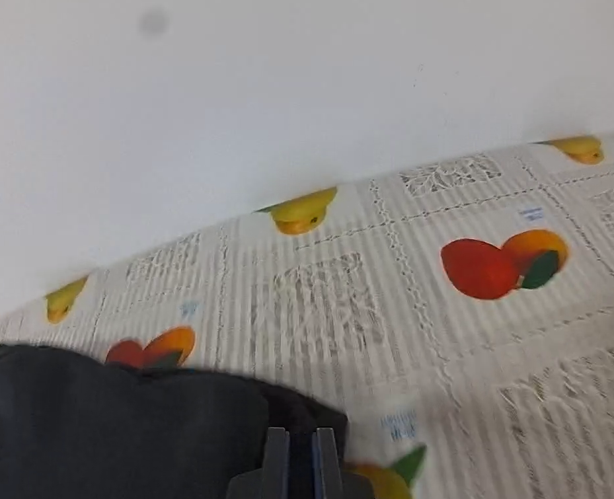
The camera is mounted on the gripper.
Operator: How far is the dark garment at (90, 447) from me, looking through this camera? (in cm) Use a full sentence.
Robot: Relative to the camera, the dark garment at (90, 447) sits at a depth of 14.8 centimeters.
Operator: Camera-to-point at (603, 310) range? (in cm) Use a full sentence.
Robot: The camera sees the point at (603, 310) at a depth of 17.5 centimeters.
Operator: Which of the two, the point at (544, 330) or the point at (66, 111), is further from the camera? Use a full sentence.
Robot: Of the point at (544, 330) and the point at (66, 111), the more remote from the camera is the point at (66, 111).
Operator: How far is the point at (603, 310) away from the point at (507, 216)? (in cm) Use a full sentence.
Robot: The real-world distance between the point at (603, 310) and the point at (507, 216) is approximately 9.2 centimeters.
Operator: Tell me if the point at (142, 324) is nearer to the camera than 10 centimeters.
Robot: no
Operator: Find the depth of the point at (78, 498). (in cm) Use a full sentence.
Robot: The point at (78, 498) lies at roughly 12.9 centimeters from the camera.
